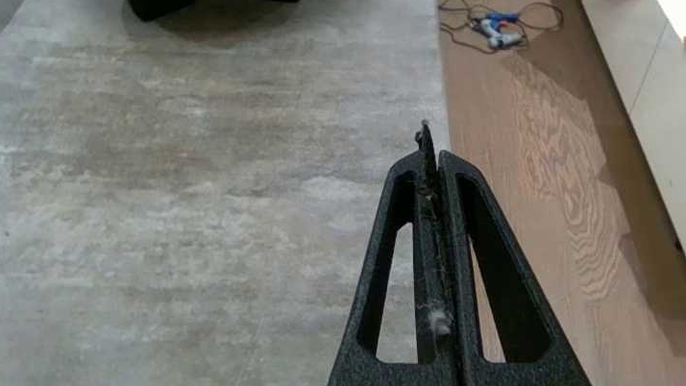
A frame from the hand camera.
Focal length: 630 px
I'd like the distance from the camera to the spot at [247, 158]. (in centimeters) From the viewpoint of this photo, the spot at [247, 158] is 166.3 cm away.
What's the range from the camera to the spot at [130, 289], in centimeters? The range from the camera to the spot at [130, 289] is 139.3 cm.
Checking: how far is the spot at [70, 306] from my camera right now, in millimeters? The spot at [70, 306] appears at a camera distance of 1367 mm.
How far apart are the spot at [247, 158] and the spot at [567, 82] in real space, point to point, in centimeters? Between the spot at [247, 158] and the spot at [567, 82], the distance is 98.5 cm.
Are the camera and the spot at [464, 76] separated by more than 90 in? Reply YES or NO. NO
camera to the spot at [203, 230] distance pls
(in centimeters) The spot at [203, 230] appears at a camera distance of 149.8 cm.
